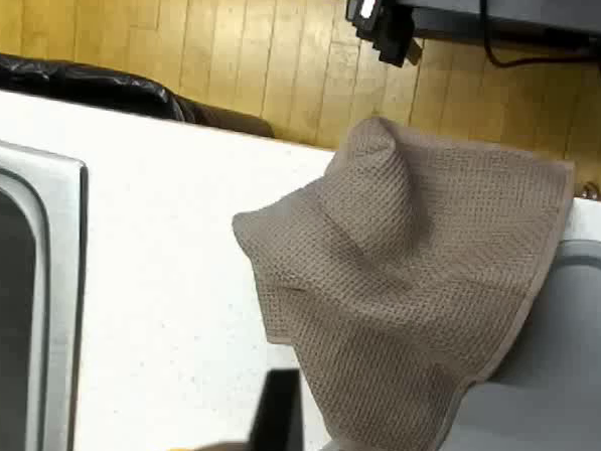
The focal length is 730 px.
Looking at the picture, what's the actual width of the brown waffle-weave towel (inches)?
8.6
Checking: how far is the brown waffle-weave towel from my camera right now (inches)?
21.0
